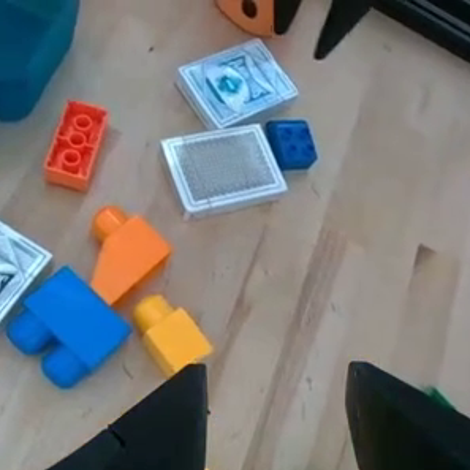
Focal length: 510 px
Can the hand, opened 0.02 m, get around the blue brick located at (290,136)? (Y/N)
Answer: N
What depth would a depth sensor at the camera report for the blue brick located at (290,136)?
Answer: The distance from the camera to the blue brick located at (290,136) is 0.442 m.
